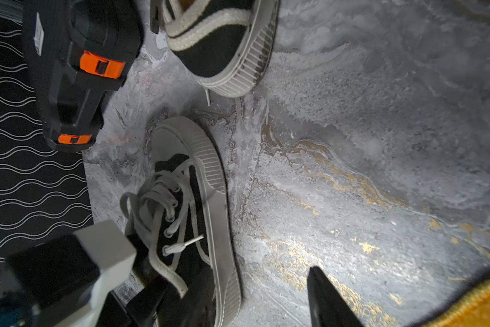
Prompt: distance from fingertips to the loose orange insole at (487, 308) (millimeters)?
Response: 137 mm

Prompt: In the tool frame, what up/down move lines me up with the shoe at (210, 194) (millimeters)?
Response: 31 mm down

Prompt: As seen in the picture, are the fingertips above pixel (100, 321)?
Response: yes

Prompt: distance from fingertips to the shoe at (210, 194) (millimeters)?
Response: 134 mm

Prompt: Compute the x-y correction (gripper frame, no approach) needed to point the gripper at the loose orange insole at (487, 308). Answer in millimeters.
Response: 133 mm to the right; 32 mm down

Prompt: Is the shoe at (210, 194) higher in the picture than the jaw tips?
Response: yes

